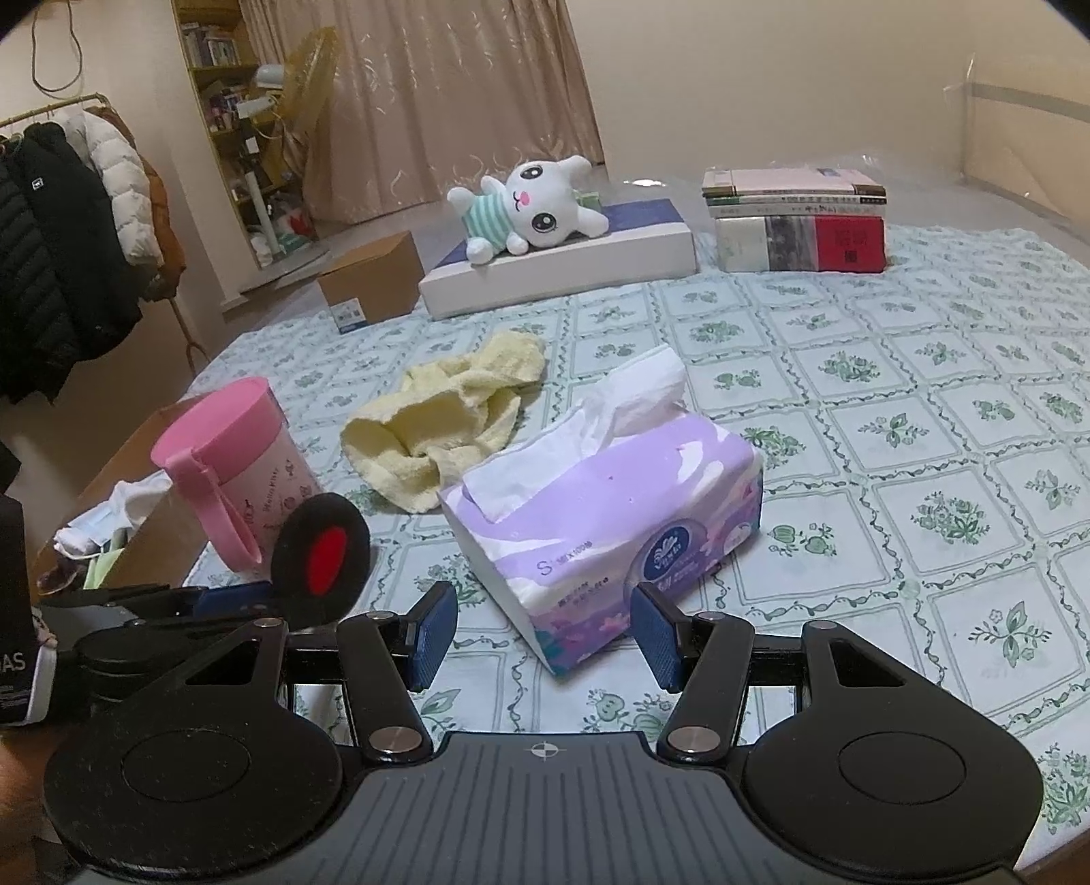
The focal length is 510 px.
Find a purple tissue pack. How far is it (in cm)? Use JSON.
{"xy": [614, 504], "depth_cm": 21.5}
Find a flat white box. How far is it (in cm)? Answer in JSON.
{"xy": [559, 266], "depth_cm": 59.6}
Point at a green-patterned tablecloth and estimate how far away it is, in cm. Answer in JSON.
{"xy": [920, 443], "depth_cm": 27.9}
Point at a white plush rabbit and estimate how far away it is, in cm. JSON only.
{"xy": [539, 212], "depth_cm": 57.2}
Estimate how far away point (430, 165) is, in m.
1.928
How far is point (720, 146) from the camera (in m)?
1.180
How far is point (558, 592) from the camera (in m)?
0.197
